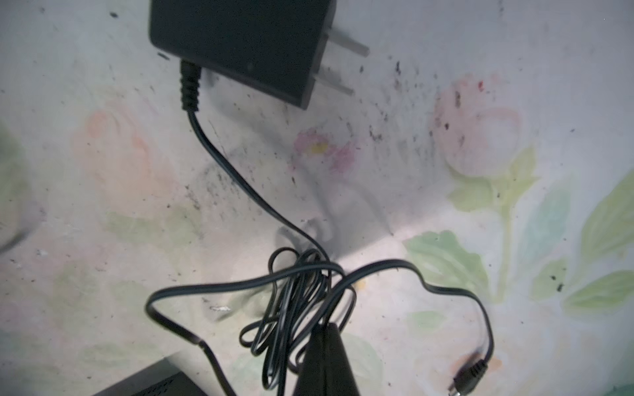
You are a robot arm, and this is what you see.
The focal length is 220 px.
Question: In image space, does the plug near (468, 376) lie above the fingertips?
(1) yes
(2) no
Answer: (2) no

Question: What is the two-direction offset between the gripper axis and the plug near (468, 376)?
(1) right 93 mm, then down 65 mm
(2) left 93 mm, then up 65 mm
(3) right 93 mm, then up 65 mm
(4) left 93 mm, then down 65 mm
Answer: (1) right 93 mm, then down 65 mm

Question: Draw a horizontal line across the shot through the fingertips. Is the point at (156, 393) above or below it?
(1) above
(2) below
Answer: (2) below

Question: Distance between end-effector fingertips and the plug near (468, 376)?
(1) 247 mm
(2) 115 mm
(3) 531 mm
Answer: (2) 115 mm

